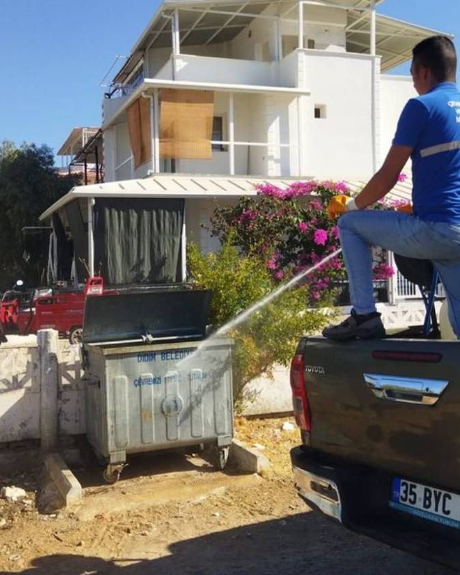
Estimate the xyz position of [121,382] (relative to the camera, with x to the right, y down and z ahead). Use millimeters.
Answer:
(-915, 795, 5768)

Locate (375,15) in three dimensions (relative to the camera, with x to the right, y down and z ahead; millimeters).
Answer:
(4338, -8094, 20618)

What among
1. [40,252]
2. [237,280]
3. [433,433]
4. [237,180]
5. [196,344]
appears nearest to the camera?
[433,433]

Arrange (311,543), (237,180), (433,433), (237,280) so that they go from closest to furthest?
(433,433) → (311,543) → (237,280) → (237,180)

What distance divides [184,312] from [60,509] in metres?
2.14

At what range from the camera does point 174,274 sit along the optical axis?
1685 centimetres

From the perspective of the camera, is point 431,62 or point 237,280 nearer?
point 431,62

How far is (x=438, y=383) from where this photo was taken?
2800 mm

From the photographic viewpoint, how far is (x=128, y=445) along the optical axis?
18.9 ft

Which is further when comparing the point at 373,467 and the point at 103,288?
the point at 103,288

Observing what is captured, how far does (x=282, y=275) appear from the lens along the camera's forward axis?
30.8 feet

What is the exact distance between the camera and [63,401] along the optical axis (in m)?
6.49

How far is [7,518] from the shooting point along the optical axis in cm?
520

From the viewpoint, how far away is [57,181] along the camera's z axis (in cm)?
2476

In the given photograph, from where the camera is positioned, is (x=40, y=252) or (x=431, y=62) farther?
(x=40, y=252)

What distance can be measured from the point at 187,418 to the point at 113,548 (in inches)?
62.1

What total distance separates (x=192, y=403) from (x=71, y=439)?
4.41 ft

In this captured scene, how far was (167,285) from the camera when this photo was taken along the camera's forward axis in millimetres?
15658

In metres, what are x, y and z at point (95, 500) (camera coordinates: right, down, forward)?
(-1.07, 1.69, 5.43)

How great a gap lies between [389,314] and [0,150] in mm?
19142

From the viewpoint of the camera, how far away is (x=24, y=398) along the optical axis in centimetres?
643

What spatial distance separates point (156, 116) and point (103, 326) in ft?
41.4

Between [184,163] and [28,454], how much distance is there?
530 inches
